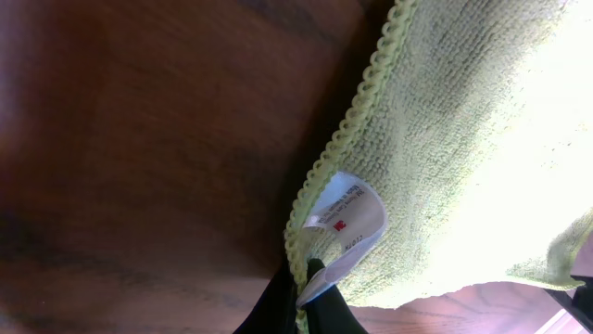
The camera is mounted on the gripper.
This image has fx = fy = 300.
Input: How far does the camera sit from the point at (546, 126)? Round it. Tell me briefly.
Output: Around 0.13 m.
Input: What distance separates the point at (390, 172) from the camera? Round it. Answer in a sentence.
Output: It's 0.09 m away.
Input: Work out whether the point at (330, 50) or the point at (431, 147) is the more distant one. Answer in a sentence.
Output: The point at (431, 147) lies farther out.
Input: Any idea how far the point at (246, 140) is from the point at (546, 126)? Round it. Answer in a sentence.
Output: The distance is about 0.13 m.
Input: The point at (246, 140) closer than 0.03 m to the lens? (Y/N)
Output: N
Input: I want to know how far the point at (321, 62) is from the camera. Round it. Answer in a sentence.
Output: I'd say 0.06 m.
